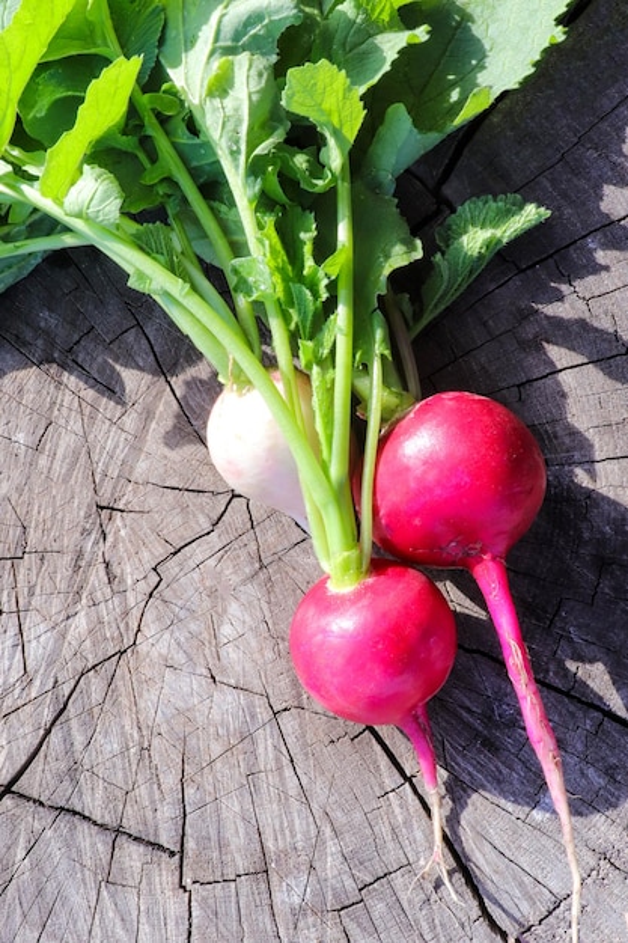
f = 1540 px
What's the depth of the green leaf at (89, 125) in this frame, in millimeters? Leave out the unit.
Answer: 350
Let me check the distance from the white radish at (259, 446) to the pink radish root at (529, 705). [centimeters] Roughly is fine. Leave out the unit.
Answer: 9
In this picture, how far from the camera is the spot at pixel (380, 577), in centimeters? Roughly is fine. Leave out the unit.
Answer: 38
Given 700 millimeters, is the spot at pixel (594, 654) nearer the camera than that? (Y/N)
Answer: Y
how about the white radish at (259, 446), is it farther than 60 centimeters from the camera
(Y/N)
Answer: N
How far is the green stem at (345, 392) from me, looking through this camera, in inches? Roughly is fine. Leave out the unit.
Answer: 15
